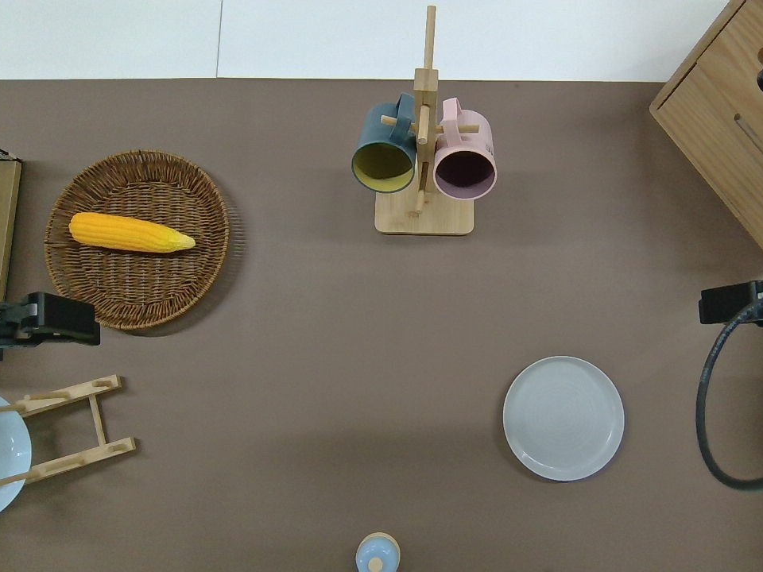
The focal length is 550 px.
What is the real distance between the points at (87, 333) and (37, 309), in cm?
4.8
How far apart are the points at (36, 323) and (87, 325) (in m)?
0.050
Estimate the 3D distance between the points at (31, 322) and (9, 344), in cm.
4.4
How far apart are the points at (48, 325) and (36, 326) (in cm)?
0.7
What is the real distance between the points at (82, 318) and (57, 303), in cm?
3.3
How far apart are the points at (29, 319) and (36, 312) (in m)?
0.008
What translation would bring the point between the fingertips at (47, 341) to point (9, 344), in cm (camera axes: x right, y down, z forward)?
2.8, -0.5, -7.8
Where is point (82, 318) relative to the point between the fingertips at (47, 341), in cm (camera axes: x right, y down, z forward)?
6.6, -2.3, -5.1
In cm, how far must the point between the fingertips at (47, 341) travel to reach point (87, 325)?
8.7
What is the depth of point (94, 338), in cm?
49.5
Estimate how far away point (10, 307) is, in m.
0.412
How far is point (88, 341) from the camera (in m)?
0.489
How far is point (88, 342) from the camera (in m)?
0.488
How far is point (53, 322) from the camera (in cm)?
41.5
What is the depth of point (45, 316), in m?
0.411
